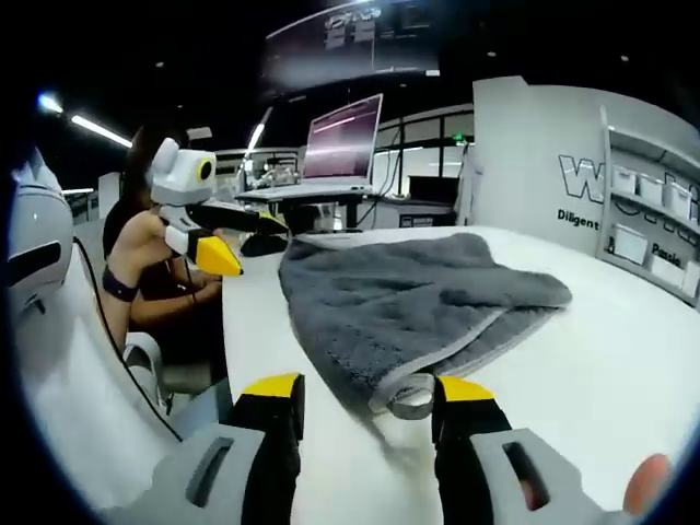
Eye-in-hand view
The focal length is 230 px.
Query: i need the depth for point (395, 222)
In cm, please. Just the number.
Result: 229.8
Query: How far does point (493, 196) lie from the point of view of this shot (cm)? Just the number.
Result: 230.3
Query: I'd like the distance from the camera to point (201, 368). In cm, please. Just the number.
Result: 50.7
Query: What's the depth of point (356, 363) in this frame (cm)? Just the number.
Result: 13.3
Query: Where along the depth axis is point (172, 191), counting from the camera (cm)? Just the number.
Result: 15.7
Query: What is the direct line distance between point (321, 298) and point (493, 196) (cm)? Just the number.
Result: 277.0
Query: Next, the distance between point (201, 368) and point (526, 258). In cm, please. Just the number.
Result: 94.1
